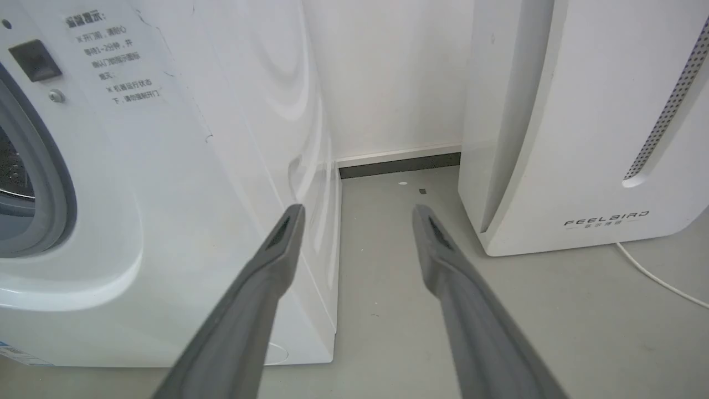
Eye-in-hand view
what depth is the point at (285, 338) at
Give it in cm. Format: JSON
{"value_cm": 36.5}
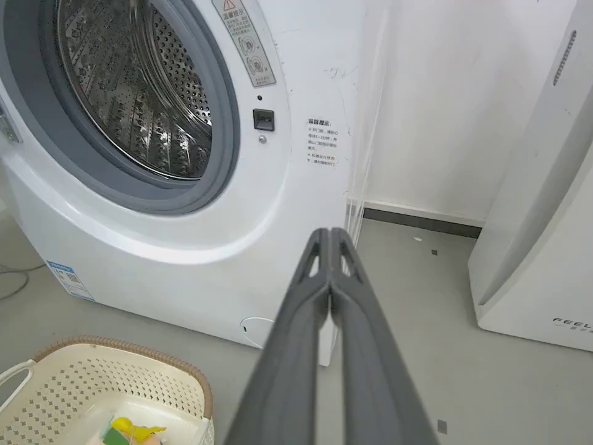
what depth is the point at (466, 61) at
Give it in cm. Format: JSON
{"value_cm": 62.5}
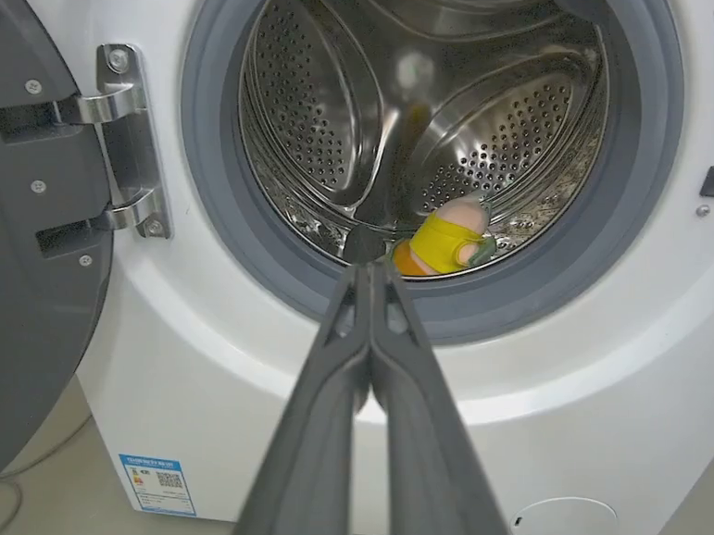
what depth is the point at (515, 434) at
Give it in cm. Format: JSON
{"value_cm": 41.8}
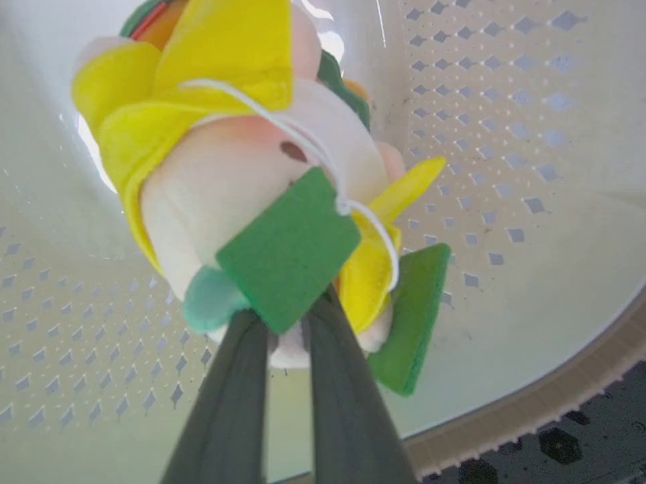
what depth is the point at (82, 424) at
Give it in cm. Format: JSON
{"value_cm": 13.5}
